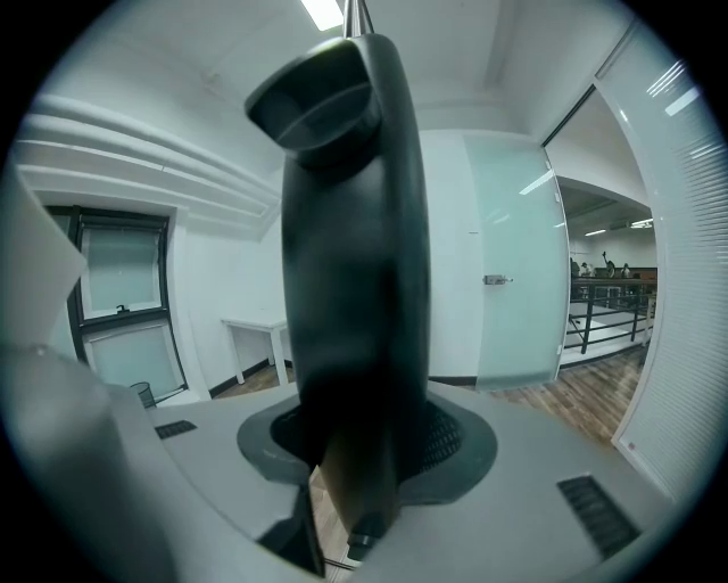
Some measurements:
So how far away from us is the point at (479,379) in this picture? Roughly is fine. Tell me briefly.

Maybe 4 feet.

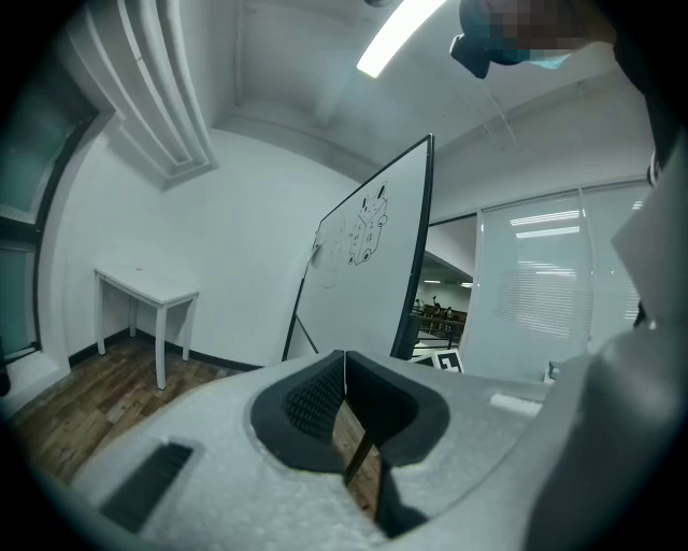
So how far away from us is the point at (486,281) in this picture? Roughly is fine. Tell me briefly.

Maybe 4 feet.

